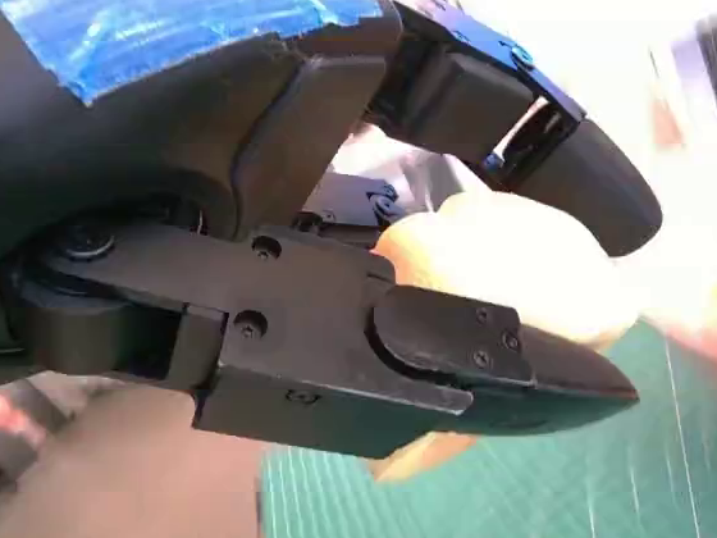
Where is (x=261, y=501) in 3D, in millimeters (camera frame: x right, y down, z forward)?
(-75, 181, 392)

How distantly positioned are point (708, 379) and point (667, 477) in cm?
6.7

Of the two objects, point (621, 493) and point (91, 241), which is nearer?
point (91, 241)

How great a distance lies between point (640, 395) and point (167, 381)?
292mm

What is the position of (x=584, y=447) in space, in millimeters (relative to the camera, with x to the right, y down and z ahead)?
(127, 100, 276)

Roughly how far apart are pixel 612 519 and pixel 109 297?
0.255 metres

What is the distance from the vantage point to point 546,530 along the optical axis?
246mm

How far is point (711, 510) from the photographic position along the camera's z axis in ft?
0.697

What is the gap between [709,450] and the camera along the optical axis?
0.772 feet

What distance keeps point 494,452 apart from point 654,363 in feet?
0.368

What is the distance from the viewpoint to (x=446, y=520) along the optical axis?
0.283 m

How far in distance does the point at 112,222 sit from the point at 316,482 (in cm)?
35.3

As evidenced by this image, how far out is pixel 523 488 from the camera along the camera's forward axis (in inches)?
10.81

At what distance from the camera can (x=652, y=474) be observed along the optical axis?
241mm

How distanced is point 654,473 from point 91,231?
0.899 ft

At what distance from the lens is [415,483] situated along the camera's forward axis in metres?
0.322

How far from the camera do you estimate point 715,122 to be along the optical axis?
2.825 feet

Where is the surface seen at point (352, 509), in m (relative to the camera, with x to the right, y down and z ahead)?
(-0.004, 0.159, 0.331)

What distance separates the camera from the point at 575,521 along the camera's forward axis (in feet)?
0.793
